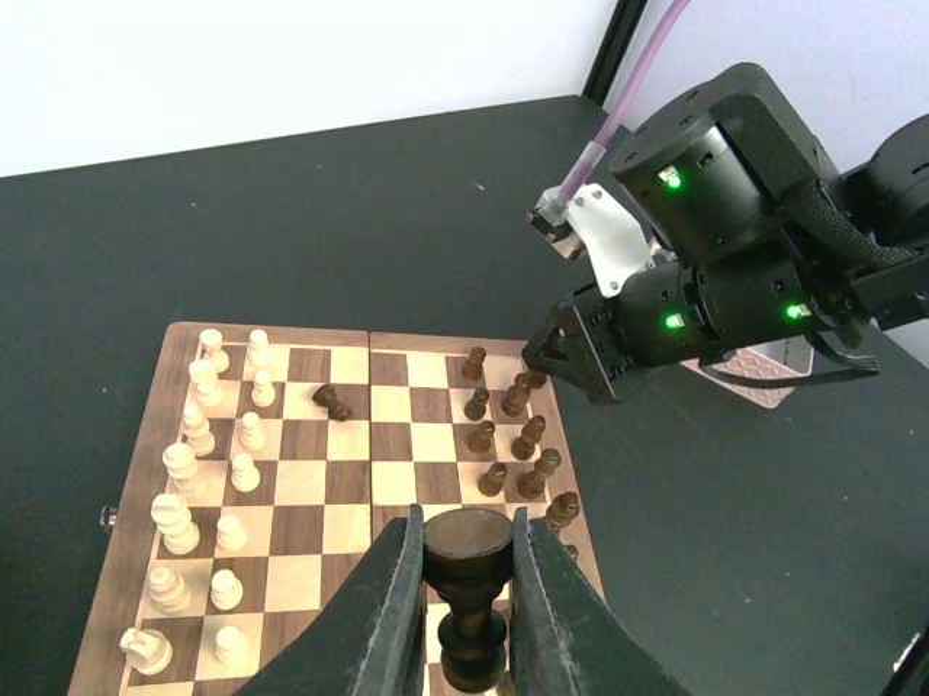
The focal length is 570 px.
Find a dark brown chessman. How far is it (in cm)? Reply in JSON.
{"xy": [324, 398], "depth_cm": 38.2}
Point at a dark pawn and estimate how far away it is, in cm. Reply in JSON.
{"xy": [475, 406], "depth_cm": 40.5}
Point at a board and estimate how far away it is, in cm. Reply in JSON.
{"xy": [337, 479], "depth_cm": 36.1}
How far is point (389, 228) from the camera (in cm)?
56.3
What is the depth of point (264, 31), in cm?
56.3
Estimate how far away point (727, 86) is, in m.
0.224
